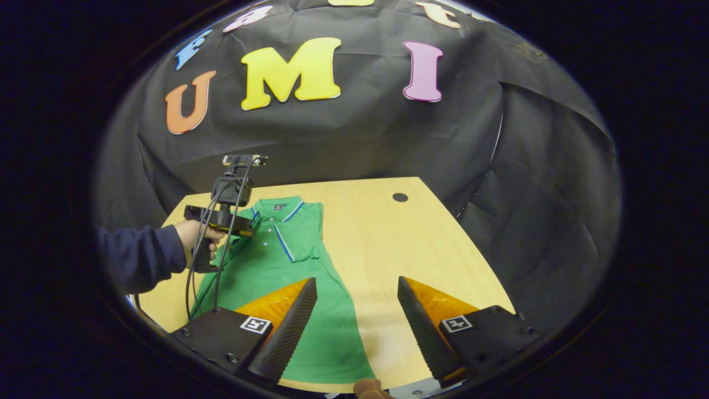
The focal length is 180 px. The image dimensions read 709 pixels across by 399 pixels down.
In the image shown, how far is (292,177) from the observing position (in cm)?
66.5

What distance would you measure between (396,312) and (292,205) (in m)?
0.461

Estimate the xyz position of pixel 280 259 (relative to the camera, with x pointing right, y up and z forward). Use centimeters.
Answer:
(-17.6, -14.5, 37.5)

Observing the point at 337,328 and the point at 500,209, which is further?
the point at 500,209

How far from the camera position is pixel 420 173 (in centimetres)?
73.7

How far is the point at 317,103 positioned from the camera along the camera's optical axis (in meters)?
0.492

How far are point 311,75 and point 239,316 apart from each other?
660 millimetres

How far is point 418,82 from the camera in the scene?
1.507 feet

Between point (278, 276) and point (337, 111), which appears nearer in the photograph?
point (278, 276)

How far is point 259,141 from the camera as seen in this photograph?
0.539m

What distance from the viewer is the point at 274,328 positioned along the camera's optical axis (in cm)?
6.5

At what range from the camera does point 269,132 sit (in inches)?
20.79

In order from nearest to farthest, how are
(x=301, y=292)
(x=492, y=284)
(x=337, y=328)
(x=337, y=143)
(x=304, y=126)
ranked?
(x=301, y=292) < (x=337, y=328) < (x=492, y=284) < (x=304, y=126) < (x=337, y=143)

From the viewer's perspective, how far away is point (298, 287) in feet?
0.406

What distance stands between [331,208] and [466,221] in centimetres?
78.5

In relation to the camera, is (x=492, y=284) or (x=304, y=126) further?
(x=304, y=126)

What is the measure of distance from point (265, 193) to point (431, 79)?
798mm

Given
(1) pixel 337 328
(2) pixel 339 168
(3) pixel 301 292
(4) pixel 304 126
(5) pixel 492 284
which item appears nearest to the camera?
(3) pixel 301 292

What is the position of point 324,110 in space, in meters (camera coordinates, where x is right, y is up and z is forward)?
(-0.102, 0.355, 0.513)

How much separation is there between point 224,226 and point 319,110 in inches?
19.44

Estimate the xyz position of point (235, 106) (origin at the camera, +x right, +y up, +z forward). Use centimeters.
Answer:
(-43.0, 39.6, 43.0)

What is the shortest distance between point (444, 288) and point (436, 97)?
69.1cm

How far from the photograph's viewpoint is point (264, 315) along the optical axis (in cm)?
7.7
